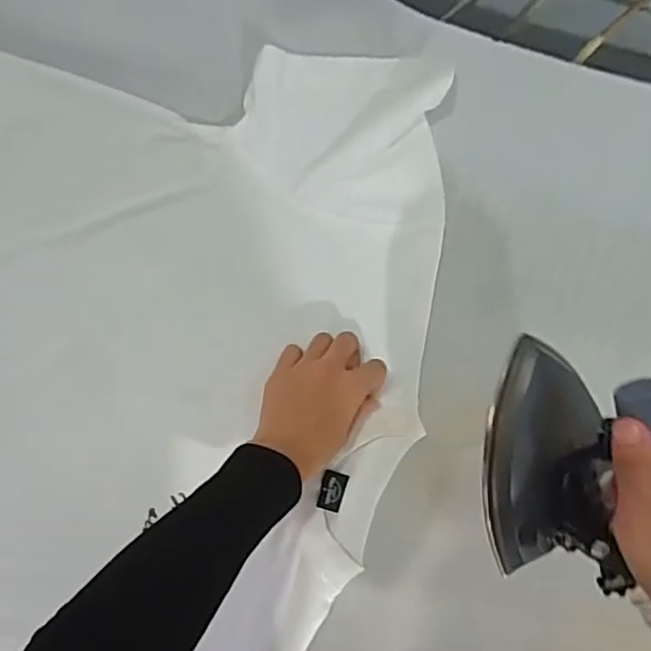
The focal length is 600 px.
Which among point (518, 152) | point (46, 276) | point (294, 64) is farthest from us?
point (518, 152)

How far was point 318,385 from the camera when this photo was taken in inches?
20.47

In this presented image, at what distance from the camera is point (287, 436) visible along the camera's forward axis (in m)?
0.496

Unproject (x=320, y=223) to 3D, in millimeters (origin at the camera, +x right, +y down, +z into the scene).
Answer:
(-11, -96, 640)

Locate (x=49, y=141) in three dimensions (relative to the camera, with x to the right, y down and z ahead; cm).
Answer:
(-25.3, -16.5, 54.7)

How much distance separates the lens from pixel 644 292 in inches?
28.45

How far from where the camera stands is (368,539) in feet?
2.018

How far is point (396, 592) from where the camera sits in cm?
62.5

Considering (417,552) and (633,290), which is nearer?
(417,552)

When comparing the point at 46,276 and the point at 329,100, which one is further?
the point at 329,100

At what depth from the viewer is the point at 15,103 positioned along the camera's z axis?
21.03 inches

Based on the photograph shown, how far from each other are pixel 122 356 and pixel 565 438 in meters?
0.396

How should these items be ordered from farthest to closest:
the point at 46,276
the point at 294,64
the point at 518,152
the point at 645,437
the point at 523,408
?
the point at 518,152
the point at 294,64
the point at 46,276
the point at 523,408
the point at 645,437

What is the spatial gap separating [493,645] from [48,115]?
2.288ft

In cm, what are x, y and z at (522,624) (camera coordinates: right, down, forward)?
(21.1, 32.6, 65.5)

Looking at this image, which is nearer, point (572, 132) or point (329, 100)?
point (329, 100)

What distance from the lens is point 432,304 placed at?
0.644 meters

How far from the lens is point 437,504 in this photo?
64.0 centimetres

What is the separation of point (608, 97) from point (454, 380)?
1.075 feet

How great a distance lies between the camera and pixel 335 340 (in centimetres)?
58.2

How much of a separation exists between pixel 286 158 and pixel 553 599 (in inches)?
20.92

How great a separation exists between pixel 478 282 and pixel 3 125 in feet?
1.549

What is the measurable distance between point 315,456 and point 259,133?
0.309 meters
